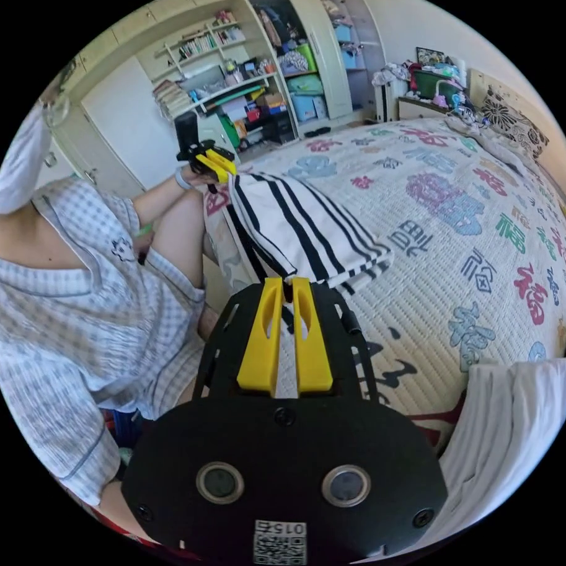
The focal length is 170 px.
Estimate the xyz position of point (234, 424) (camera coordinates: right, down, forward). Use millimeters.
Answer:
(-15, 43, 42)

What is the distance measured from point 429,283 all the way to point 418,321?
0.189 ft

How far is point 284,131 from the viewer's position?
151.7cm

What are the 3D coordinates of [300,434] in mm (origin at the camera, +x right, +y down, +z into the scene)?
(5, 45, 40)

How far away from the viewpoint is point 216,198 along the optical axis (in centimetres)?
42.2

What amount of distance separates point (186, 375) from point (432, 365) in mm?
396

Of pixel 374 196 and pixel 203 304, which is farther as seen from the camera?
pixel 203 304

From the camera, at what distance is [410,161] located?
0.303 meters

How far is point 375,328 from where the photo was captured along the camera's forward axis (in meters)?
0.187

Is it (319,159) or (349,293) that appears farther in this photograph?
(319,159)

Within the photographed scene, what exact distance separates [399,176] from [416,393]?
1.317 feet

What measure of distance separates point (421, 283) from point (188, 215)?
1.930ft

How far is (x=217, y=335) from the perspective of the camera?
7.7 centimetres

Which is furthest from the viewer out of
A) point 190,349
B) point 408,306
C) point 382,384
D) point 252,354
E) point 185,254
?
point 185,254

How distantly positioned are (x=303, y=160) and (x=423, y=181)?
0.327 m

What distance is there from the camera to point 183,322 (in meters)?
0.375

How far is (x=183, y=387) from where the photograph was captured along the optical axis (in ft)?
0.852

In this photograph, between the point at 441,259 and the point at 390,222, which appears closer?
the point at 441,259

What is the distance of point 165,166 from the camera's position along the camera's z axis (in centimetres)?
170.7

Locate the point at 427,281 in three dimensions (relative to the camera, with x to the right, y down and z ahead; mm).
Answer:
(195, -1, 185)

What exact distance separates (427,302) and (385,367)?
9.9 cm

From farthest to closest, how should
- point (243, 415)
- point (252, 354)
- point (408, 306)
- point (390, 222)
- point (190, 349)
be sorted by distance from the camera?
1. point (190, 349)
2. point (390, 222)
3. point (408, 306)
4. point (252, 354)
5. point (243, 415)

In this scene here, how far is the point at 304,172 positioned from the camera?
391 millimetres
